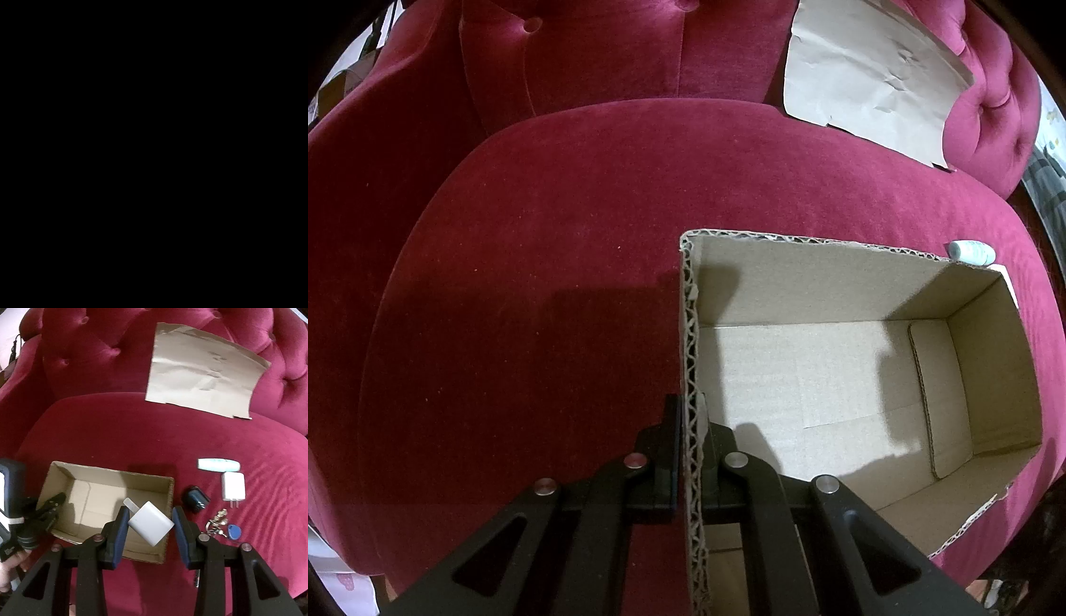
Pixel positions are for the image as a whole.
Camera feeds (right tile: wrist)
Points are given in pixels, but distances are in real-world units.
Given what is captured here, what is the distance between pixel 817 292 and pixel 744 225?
0.08m

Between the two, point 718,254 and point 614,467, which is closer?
point 614,467

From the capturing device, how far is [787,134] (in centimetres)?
22.8

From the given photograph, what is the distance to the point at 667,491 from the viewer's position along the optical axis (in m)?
0.07

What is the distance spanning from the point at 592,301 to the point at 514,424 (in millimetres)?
77

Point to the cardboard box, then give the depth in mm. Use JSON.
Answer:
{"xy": [693, 379], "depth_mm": 72}

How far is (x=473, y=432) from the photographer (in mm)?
119

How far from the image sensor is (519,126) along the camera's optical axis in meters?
0.25

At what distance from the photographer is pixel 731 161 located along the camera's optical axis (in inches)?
7.97

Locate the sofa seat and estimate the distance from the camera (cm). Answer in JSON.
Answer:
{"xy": [545, 236], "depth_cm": 16.9}

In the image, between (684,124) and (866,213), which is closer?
(866,213)

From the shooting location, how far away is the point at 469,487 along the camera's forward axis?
4.21 inches

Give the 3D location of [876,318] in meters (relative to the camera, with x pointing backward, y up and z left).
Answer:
(-0.145, 0.005, -0.115)

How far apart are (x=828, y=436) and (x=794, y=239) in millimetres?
98

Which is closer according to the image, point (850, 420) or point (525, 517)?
point (525, 517)

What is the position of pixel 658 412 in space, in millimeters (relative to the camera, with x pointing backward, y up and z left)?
(-129, -39, 11)

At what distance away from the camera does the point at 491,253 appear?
6.45 inches

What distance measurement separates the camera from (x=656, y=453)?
0.08m

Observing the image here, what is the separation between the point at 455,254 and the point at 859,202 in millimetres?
323
